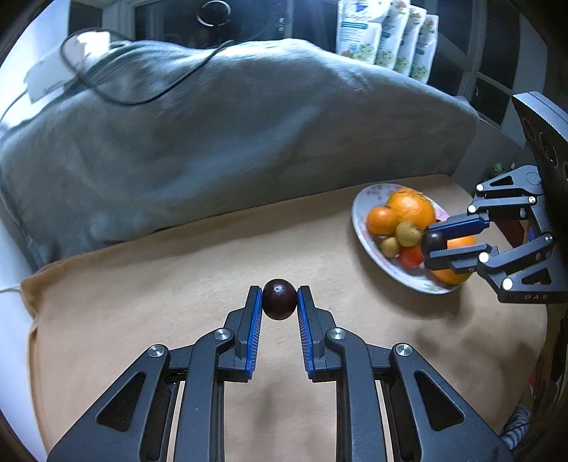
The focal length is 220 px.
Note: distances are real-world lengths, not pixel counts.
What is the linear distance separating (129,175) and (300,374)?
0.761 feet

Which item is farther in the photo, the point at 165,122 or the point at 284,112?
the point at 284,112

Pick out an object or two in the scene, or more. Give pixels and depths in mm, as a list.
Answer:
- tan cloth (220,248): 231 mm
- grey blanket (213,135): 172 mm

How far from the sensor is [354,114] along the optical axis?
0.201 meters

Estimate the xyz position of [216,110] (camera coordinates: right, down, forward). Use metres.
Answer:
(-0.054, -0.108, 0.159)

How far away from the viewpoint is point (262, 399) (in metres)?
0.141

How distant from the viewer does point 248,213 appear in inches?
10.12

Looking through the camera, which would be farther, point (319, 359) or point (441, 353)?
point (441, 353)

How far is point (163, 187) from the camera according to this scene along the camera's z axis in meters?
0.179

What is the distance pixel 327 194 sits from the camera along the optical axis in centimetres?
27.8

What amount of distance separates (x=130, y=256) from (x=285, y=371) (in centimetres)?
20.3

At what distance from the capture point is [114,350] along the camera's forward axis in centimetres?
14.4

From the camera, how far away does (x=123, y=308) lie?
0.571 ft

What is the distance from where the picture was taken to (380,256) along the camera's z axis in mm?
216

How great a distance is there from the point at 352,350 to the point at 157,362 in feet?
0.236

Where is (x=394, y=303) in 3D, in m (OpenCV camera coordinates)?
(0.123, 0.071, 0.202)

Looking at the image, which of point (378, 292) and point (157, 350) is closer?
point (157, 350)

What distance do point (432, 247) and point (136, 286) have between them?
0.910 feet
